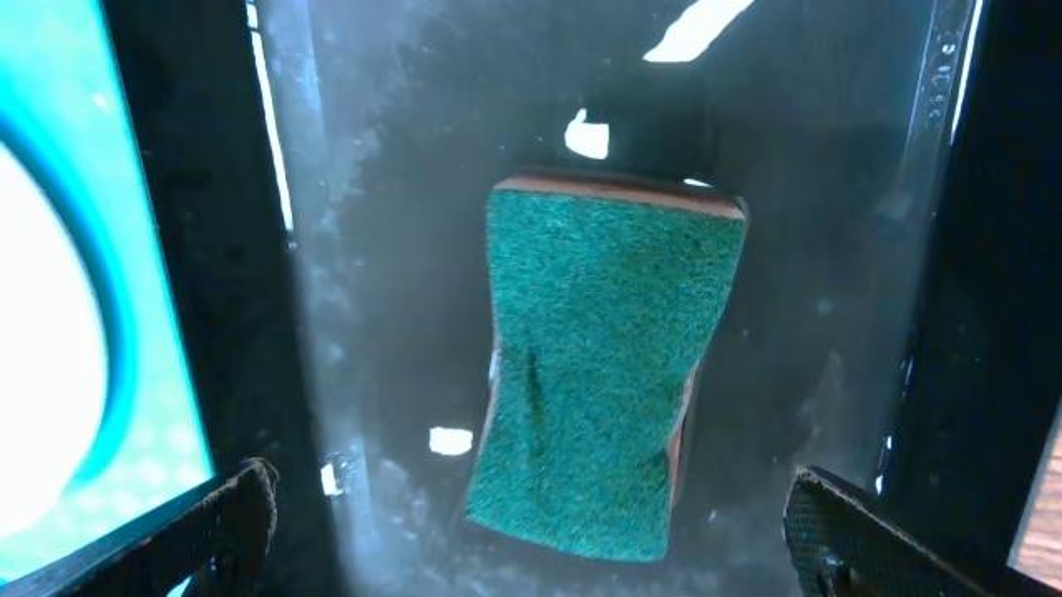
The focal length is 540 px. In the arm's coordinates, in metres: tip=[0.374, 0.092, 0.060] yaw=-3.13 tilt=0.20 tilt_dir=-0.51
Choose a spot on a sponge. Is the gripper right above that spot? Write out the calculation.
Sponge: at (606, 365)
Going straight down, the gripper lands at: (553, 392)
Error right in the picture ≈ 0.012 m
Error up in the picture ≈ 0.009 m
Picture right, in the arm's axes = (cos(yaw), sin(yaw)) = (cos(-3.13), sin(-3.13)) = (-1.000, -0.012)
Picture up, in the arm's axes = (-sin(yaw), cos(yaw)) = (0.012, -1.000)
Move = error right * picture right + error up * picture up = 0.012 * (-1.000, -0.012) + 0.009 * (0.012, -1.000) = (-0.012, -0.009) m
Target = tip + move = (0.374, 0.092) + (-0.012, -0.009) = (0.362, 0.083) m
Length of the move = sqrt((-0.012)^2 + (-0.009)^2) = 0.015 m
Lined up (within 0.02 m)? 0.015 < 0.02, so yes
